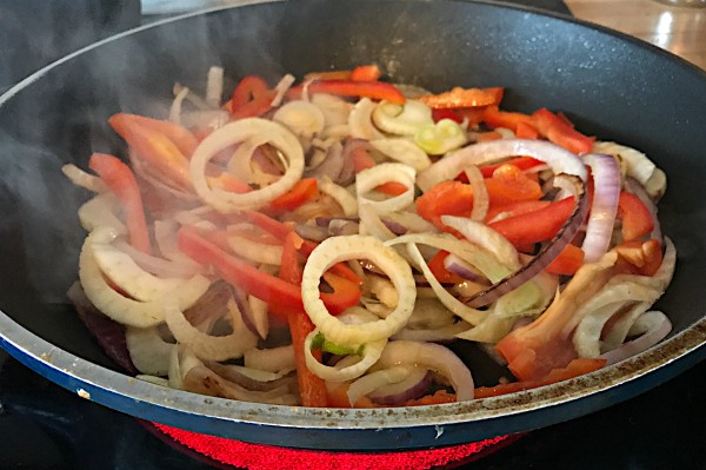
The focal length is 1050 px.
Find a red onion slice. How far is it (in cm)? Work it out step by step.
Pixel: (541, 255)
Edge pixels: (477, 308), (587, 198)
Apparent size = sqrt((587 - 477)^2 + (308 - 198)^2) = 156 px
Physical size: about 5.7 cm
Depth = focal length * physical size / apparent size = 1050 * 5.7 / 156 = 38.4 cm
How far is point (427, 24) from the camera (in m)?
0.50
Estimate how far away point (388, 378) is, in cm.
36.3
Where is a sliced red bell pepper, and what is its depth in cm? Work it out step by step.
Pixel: (262, 280)
Edge pixels: (180, 247), (350, 306)
Apparent size = sqrt((350 - 180)^2 + (306 - 247)^2) = 180 px
Physical size: about 6.6 cm
Depth = focal length * physical size / apparent size = 1050 * 6.6 / 180 = 38.5 cm
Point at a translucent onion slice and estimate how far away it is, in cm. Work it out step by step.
Pixel: (499, 153)
Edge pixels: (417, 176), (575, 156)
Apparent size = sqrt((575 - 417)^2 + (176 - 156)^2) = 159 px
Physical size: about 6.9 cm
Depth = focal length * physical size / apparent size = 1050 * 6.9 / 159 = 45.6 cm
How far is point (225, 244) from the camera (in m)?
0.41
